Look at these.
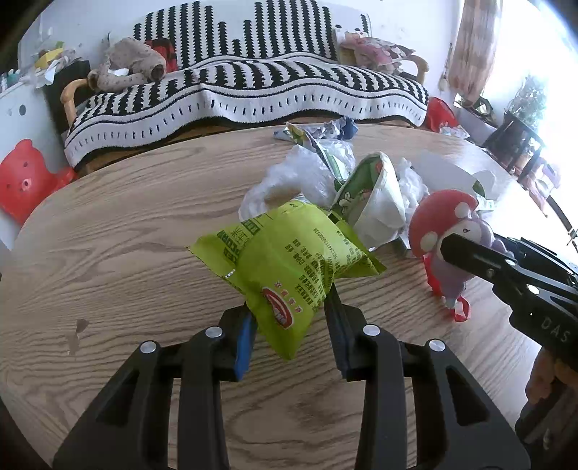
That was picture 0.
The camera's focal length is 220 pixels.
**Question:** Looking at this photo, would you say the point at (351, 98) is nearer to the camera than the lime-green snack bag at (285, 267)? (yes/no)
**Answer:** no

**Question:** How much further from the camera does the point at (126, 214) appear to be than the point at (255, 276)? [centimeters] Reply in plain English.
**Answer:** The front-to-back separation from the point at (255, 276) back to the point at (126, 214) is 10.8 centimeters.

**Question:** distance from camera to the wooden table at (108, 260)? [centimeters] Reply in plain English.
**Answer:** From where the picture was taken, the wooden table at (108, 260) is about 16.4 centimeters away.

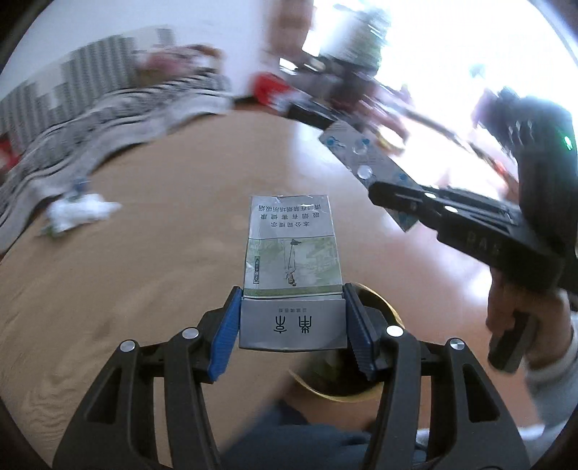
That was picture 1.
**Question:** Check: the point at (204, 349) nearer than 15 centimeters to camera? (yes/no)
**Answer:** yes

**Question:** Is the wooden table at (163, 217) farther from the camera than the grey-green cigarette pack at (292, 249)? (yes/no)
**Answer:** yes

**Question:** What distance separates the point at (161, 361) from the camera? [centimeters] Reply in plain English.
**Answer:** Along the camera's viewing axis, the point at (161, 361) is 6.4 centimeters out.

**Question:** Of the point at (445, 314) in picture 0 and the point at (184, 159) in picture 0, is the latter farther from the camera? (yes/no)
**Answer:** yes

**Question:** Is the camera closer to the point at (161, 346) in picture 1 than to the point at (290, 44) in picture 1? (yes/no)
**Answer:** yes

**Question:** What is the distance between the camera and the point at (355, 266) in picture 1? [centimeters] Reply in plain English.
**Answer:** The distance from the camera to the point at (355, 266) in picture 1 comes out to 25.8 centimeters.

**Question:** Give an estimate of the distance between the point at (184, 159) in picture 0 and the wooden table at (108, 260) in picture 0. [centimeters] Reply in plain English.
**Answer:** The point at (184, 159) in picture 0 and the wooden table at (108, 260) in picture 0 are 17.3 centimeters apart.

